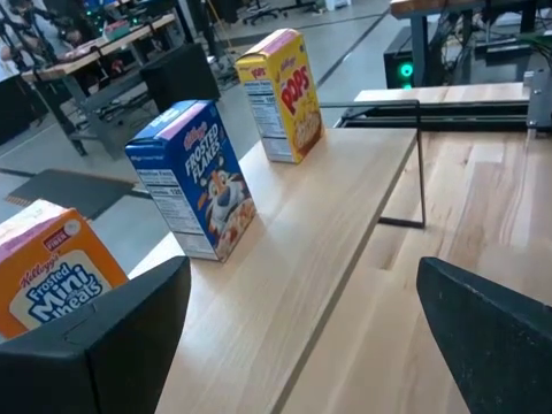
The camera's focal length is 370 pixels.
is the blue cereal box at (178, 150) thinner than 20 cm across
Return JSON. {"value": true}
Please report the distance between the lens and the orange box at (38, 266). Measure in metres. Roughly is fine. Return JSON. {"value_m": 0.21}
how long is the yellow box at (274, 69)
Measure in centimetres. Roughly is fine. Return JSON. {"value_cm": 13}
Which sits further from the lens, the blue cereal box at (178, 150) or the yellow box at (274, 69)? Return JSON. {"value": "yellow box"}
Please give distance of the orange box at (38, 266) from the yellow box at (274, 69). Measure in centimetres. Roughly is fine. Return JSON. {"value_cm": 26}
